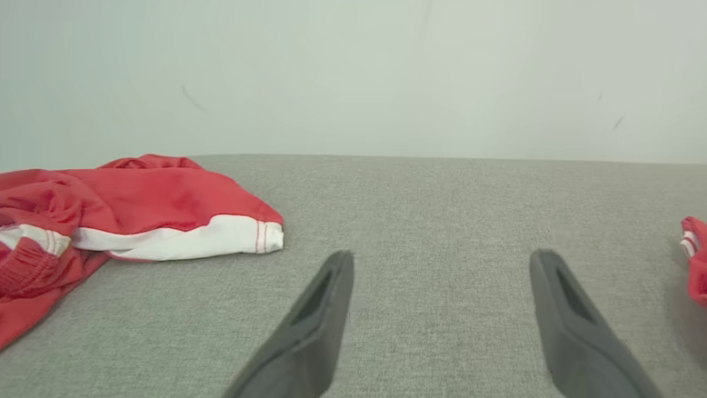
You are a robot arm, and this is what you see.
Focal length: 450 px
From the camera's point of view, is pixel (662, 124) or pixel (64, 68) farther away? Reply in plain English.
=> From the camera's viewpoint, the farther of pixel (64, 68) and pixel (662, 124) is pixel (64, 68).
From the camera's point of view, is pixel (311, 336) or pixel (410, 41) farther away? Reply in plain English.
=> From the camera's viewpoint, the farther of pixel (410, 41) and pixel (311, 336) is pixel (410, 41).
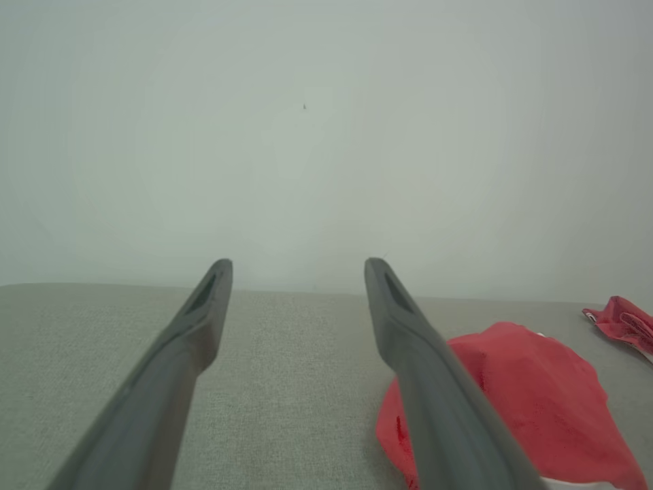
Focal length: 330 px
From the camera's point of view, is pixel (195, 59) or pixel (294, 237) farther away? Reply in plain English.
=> From the camera's viewpoint, the farther of pixel (294, 237) and pixel (195, 59) is pixel (294, 237).
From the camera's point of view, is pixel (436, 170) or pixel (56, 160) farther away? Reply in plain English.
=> From the camera's viewpoint, the farther of pixel (56, 160) and pixel (436, 170) is pixel (436, 170).
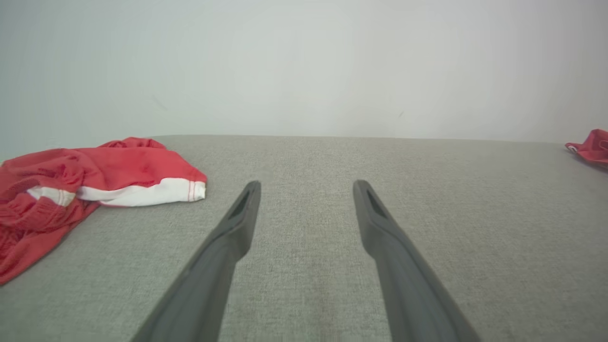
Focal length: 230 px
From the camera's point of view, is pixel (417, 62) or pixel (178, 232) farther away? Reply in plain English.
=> From the camera's viewpoint, the farther of pixel (178, 232) and pixel (417, 62) is pixel (417, 62).
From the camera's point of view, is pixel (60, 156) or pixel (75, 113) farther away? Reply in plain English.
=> From the camera's viewpoint, the farther of pixel (75, 113) and pixel (60, 156) is pixel (75, 113).
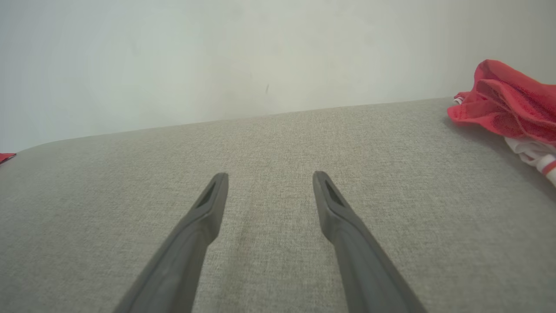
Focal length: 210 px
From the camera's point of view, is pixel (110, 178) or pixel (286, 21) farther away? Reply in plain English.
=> From the camera's viewpoint, the farther of pixel (286, 21) and pixel (110, 178) is pixel (286, 21).
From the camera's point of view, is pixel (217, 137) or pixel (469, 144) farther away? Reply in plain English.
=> From the camera's viewpoint, the farther of pixel (469, 144) and pixel (217, 137) is pixel (217, 137).
